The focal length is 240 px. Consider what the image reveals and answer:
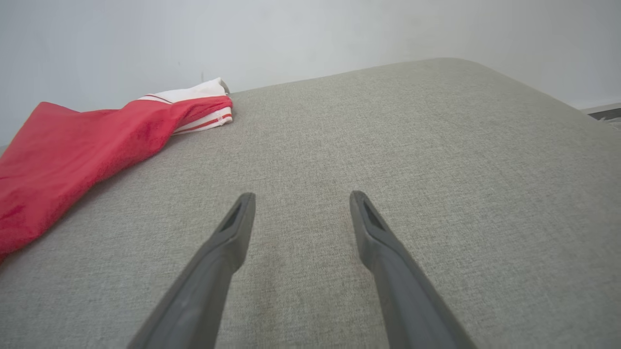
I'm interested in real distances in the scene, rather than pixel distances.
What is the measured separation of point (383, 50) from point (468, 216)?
0.509 m

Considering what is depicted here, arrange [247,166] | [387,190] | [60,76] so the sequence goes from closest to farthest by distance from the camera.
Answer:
1. [387,190]
2. [247,166]
3. [60,76]

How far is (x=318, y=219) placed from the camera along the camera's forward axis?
0.535 feet

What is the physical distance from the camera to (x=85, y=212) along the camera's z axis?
0.194m

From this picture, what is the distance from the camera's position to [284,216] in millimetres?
168

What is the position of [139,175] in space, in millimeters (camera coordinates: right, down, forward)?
(-161, -16, 221)

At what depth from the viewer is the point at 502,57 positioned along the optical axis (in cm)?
57.3

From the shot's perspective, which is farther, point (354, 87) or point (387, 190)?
point (354, 87)

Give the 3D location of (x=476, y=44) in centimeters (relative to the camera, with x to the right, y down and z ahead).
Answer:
(38.8, -34.9, 54.7)

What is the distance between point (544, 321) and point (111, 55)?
71.5 centimetres

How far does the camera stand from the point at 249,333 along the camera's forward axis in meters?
0.121

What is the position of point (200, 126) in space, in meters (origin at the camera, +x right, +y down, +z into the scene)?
(-0.127, -0.076, 0.270)

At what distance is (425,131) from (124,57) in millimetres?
590

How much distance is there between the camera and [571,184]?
16.4cm

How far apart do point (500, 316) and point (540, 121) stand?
0.216 m

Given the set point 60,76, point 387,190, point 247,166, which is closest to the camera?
point 387,190

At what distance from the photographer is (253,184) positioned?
0.636 feet

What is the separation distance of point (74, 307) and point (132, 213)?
7.2 cm

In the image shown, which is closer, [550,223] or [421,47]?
[550,223]

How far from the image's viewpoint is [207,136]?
0.859ft

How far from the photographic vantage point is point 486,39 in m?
0.540

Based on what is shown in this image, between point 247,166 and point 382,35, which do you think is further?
point 382,35
